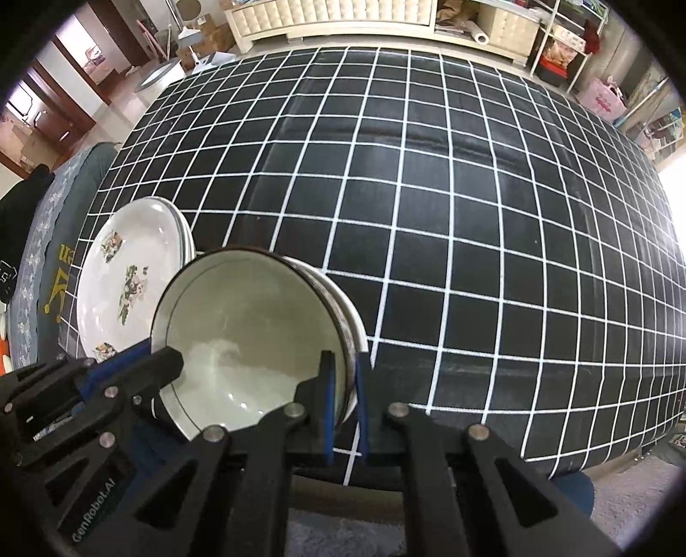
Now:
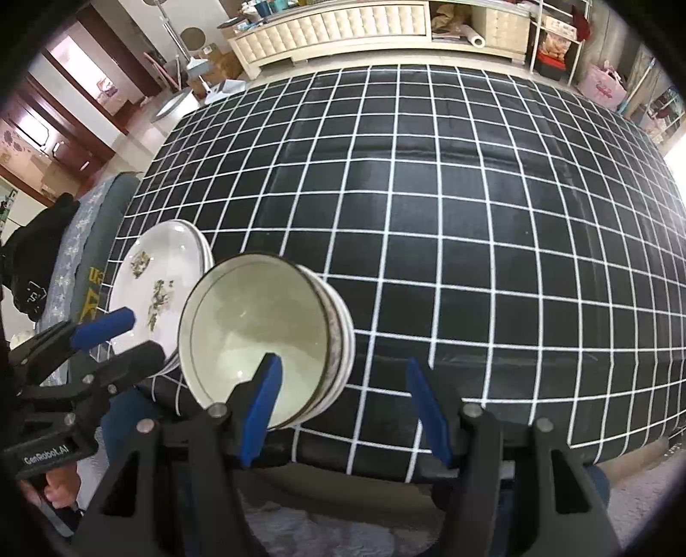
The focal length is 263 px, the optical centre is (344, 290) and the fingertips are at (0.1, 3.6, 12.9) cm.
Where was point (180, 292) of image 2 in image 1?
[155, 281]
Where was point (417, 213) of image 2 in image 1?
[427, 209]
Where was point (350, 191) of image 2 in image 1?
[354, 177]
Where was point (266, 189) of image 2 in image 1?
[258, 167]
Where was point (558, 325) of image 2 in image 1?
[559, 338]
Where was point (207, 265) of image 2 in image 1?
[188, 252]
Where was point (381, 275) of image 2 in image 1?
[387, 275]
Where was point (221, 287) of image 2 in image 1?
[207, 281]
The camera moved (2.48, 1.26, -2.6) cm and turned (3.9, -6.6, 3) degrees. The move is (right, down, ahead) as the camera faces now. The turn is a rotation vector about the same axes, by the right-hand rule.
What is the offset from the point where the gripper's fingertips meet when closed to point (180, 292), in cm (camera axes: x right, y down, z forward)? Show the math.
Same point in image 1: (155, 281)
Lens distortion: too large to triangulate
Depth ≈ 24.7 cm
Right of the camera ≈ -17.9 cm
Down from the camera ≈ 0.2 cm
From the fingertips = (right, down, depth) − fingertips = (-17.9, 0.2, 24.7) − (0.1, 3.6, 12.9) = (-18.0, -3.4, 11.8) cm
Would closing now pinch that exact spot? no
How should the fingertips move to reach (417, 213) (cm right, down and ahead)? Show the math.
Same point in image 1: (427, 209)
Lens distortion: small
Corrected for the turn = (427, 209) rotated by (-3.9, 6.6, -3) degrees = (456, 220)
Shift in x = 456 − 417 = 39 px
Pixels from centre = 456 − 344 = 112 px
Depth = (focal length × move right − pixels from centre × move ahead) / shift = (263 × 2.48 − 112 × (-2.6)) / 39 = (652.24 − (-291.2)) / 39 = 943.44 / 39 = 24.2 cm
Right of the camera ≈ 7.2 cm
Down from the camera ≈ -7.6 cm
From the fingertips = (right, down, depth) − fingertips = (7.2, -7.6, 24.2) − (0.1, 3.6, 12.9) = (7.1, -11.2, 11.3) cm
Would closing now pinch that exact spot? no
